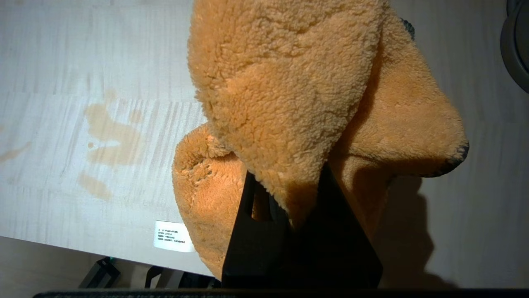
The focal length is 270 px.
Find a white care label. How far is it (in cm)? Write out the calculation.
Location: (171, 234)
Edge pixels: (173, 250), (177, 223)
Span in pixels = sqrt((177 - 173)^2 + (250 - 223)^2) = 27 px
True span ≈ 3.2 cm
Depth = focal length * true span / span in pixels = 270 * 3.2 / 27 = 32.0 cm
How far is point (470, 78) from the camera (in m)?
0.277
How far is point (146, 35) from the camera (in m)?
0.356
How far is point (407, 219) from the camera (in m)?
0.274
